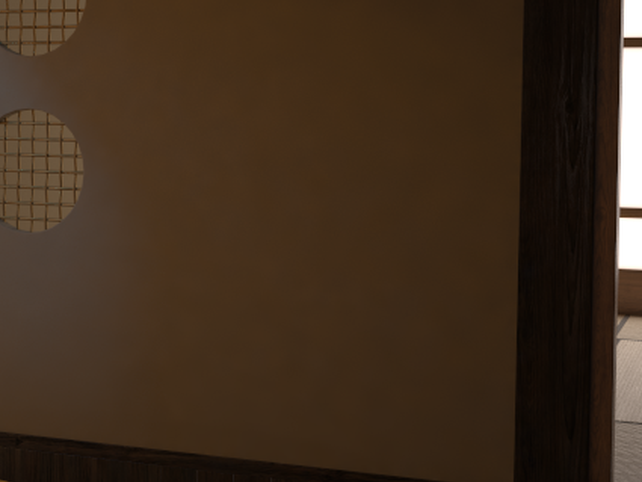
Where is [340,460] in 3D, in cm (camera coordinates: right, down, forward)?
(6, 67, 421)

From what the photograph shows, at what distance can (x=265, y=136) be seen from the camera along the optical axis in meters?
4.21

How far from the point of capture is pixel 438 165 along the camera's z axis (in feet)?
13.3

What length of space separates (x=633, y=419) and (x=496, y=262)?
1.39 metres

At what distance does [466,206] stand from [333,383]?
69 cm

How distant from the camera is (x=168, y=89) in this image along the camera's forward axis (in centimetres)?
430

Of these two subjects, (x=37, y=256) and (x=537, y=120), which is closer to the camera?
(x=537, y=120)

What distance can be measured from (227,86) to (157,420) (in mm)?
1112

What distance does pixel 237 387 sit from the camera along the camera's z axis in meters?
4.29

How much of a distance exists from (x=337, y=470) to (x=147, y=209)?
1027mm

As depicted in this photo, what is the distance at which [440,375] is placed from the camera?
4098mm

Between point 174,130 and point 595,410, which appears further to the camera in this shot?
point 174,130

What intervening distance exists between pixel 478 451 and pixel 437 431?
13 cm

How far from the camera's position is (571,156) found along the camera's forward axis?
3.93m

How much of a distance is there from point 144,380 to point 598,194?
1.57m

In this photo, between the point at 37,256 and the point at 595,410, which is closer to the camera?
the point at 595,410

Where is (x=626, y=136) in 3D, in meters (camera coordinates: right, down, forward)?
(2.69, -0.93, 12.03)

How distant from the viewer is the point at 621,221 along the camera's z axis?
1206 centimetres

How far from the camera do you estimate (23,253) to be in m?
4.50

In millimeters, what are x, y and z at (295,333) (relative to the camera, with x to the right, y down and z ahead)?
(-82, 287, 4227)

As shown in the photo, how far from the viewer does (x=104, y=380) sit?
4435mm
